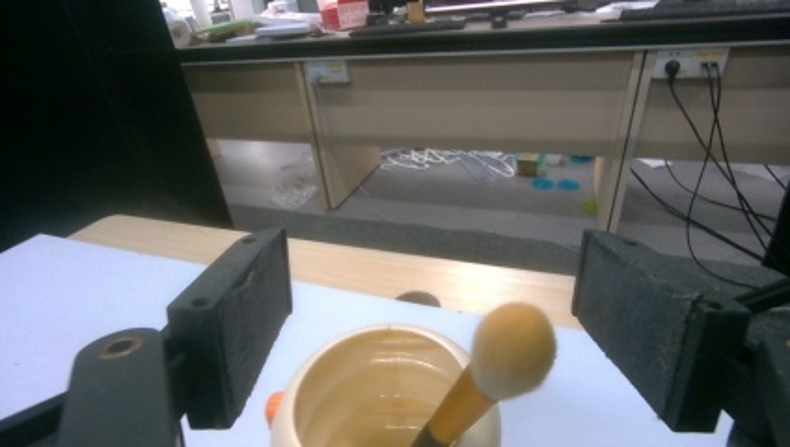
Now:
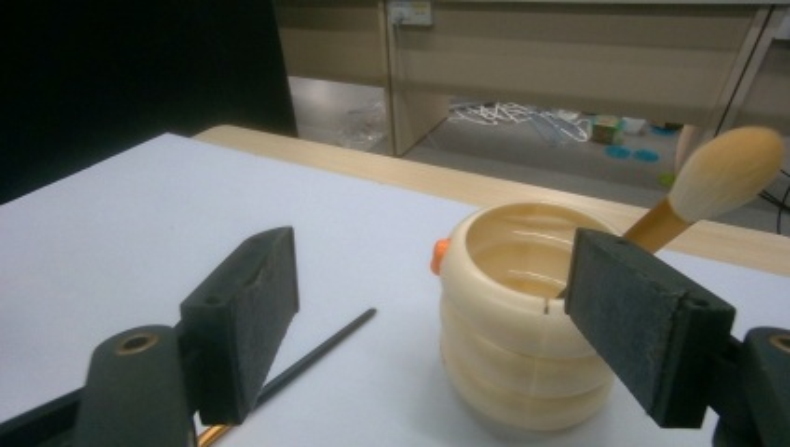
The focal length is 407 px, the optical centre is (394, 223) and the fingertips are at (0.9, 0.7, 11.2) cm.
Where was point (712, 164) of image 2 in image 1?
[492, 357]
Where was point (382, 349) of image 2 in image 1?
out of view
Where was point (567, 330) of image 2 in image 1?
out of view
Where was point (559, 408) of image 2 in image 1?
out of view
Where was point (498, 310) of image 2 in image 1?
out of view
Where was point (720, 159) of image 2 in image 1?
[497, 352]
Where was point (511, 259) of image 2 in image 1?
[382, 381]
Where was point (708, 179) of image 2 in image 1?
[493, 371]
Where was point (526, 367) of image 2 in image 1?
out of view
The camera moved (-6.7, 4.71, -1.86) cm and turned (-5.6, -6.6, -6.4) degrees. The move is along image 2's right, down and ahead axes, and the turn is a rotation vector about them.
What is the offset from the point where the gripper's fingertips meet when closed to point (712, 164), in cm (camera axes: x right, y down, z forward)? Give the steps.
Same point in image 1: (492, 357)
Lens distortion: small
With the camera's turn undone = (492, 357) rotated by (5.6, 6.6, 6.4) degrees = (526, 330)
Parallax in x = 526 - 712 = -186 px
Pixels from centre = 526 - 394 = 132 px
Depth = (focal length * move right - pixels from centre * move ahead) / parallax = (407 * (-6.7) - 132 * (-1.86)) / (-186) = (-2726.9 - (-245.52)) / (-186) = -2481.38 / (-186) = 13.3 cm
Right of the camera = (x - centre x) * depth / focal length = (712 - 394) * 13.3 / 407 = 10.4 cm
Down from the camera = (y - centre y) * depth / focal length = (164 - 223) * 13.3 / 407 = -1.9 cm
From the fingertips = (right, down, depth) - fingertips = (10.4, -1.9, 13.3) - (0.9, 0.7, 11.2) = (9.5, -2.6, 2.1) cm
Would the fingertips close on that exact spot? no
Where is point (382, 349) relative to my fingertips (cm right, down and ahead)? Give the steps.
Same point in image 1: out of view, so can't triangulate
Depth: about 28.2 cm
Right of the camera = (x - centre x) * depth / focal length = (382 - 394) * 28.2 / 407 = -0.8 cm
Down from the camera = (y - centre y) * depth / focal length = (349 - 223) * 28.2 / 407 = 8.7 cm
From the fingertips = (right, down, depth) - fingertips = (-0.8, 8.7, 28.2) - (0.9, 0.7, 11.2) = (-1.7, 8.0, 17.0) cm
Would the fingertips close on that exact spot? no
